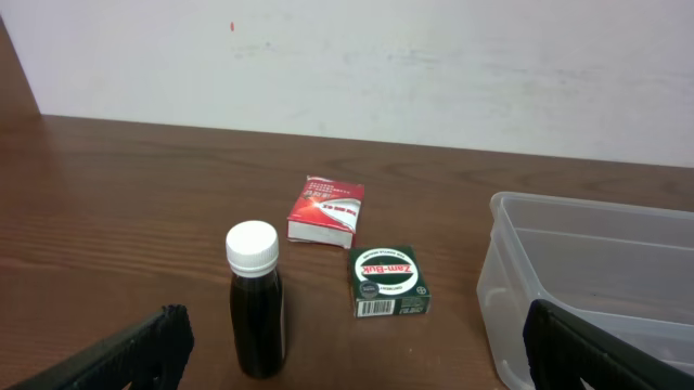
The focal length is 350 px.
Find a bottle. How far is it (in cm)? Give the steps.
Pixel: (256, 297)
Opposite edges: (230, 301), (283, 297)
Size in the image = √((283 − 230)² + (301 − 297)²) = 53 px
Actual size ≈ 3.2 cm
Depth = focal length × actual size ÷ size in the image = 350 × 3.2 ÷ 53 = 21.1 cm
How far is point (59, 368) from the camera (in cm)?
6.1
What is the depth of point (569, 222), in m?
0.289
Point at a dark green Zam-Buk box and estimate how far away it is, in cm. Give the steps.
Pixel: (388, 286)
Opposite edges: (353, 283), (423, 278)
Size in the image = √((423 − 353)² + (283 − 278)²) = 70 px
Actual size ≈ 6.1 cm
Depth = focal length × actual size ÷ size in the image = 350 × 6.1 ÷ 70 = 30.5 cm
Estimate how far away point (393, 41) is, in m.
0.531
